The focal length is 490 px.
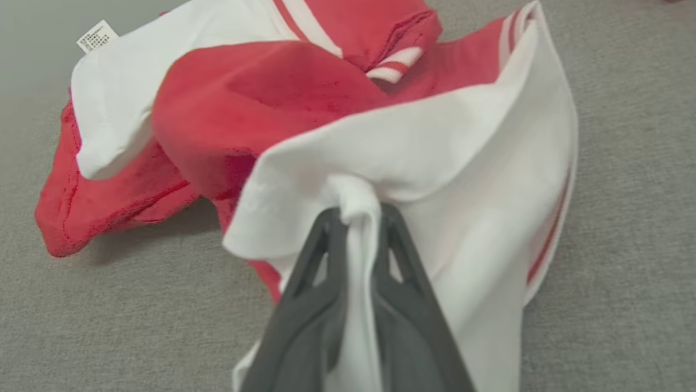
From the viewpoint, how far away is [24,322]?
0.258 m

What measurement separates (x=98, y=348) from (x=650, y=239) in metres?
0.233

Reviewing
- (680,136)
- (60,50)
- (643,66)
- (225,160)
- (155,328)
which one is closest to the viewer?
(225,160)

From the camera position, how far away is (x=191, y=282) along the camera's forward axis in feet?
0.743

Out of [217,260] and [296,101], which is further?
[217,260]

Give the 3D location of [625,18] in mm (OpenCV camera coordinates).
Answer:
(125, -80, 216)

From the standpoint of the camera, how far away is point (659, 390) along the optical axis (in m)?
0.138

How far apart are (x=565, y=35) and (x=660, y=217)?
10.2 centimetres

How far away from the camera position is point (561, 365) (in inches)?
5.96

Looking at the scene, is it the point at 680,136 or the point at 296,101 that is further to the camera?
the point at 680,136

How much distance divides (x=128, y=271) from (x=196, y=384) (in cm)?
7.7

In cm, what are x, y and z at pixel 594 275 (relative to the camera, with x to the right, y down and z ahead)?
(8.1, 2.6, 16.1)

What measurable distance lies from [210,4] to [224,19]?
0.047 feet

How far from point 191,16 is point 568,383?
195mm

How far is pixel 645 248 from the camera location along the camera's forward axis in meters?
0.159

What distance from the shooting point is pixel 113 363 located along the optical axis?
0.724ft

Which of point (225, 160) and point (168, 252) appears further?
point (168, 252)

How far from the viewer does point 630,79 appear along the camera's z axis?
7.74 inches

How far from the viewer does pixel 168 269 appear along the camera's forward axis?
23.6cm

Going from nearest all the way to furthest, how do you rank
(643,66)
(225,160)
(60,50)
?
(225,160) < (643,66) < (60,50)

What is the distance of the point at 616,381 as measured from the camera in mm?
143

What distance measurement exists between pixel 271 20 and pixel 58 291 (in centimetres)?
18.5

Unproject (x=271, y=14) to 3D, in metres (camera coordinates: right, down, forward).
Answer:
(-0.030, -0.070, 0.188)
